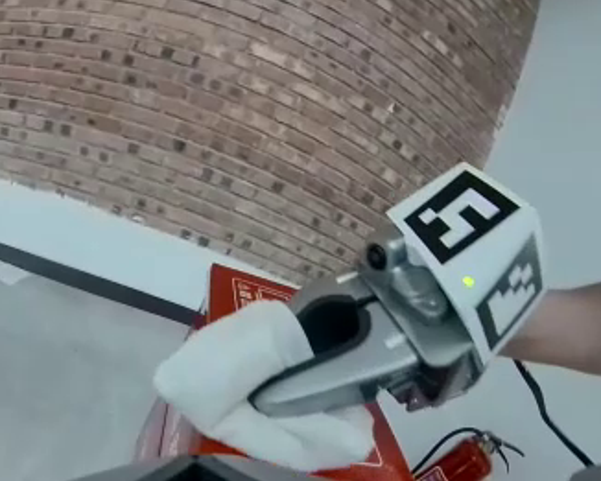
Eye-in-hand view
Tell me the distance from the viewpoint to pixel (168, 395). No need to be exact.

~11 centimeters

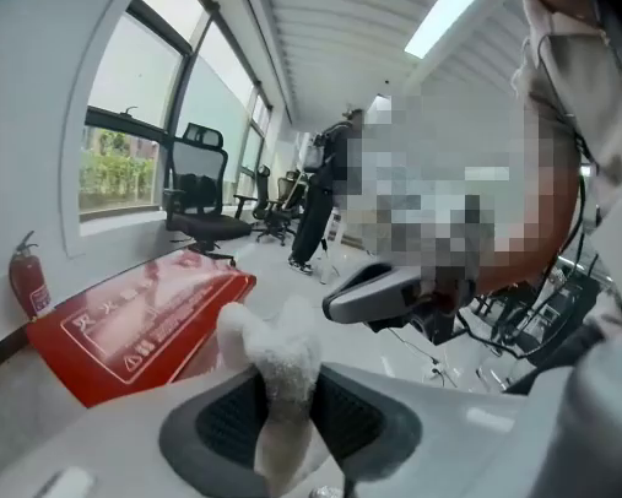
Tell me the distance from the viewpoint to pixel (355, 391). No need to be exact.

~6 centimeters

